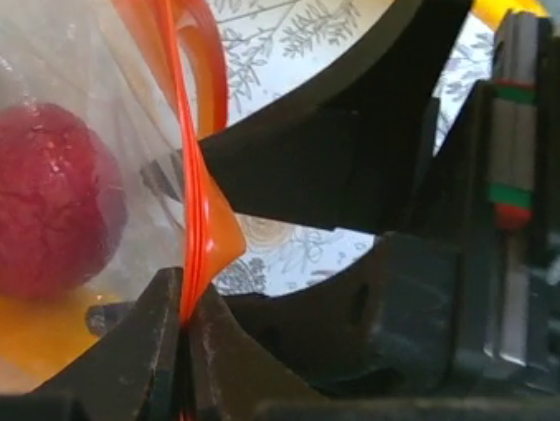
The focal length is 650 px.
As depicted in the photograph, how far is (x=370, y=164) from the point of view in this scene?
188 mm

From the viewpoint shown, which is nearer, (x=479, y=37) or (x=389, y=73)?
(x=389, y=73)

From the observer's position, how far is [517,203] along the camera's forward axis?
0.117 metres

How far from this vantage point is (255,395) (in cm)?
7.9

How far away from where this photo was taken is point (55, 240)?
203 mm

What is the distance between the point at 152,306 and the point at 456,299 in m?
0.051

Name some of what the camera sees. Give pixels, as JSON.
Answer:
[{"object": "orange zip strip", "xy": [179, 55]}]

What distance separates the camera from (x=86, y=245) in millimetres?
212

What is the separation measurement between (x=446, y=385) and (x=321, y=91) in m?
0.094

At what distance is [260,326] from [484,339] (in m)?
0.053

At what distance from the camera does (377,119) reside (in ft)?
0.567

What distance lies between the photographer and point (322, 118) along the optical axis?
17.3cm

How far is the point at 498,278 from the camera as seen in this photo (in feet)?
0.375

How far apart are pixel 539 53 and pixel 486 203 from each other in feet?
0.146

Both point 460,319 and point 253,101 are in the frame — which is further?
point 253,101

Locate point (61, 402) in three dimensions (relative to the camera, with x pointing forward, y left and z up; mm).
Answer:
(32, 11, -10)

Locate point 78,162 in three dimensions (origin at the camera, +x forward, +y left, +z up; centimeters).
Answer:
(20.9, 6.7, 1.6)

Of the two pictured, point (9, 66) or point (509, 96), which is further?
point (9, 66)
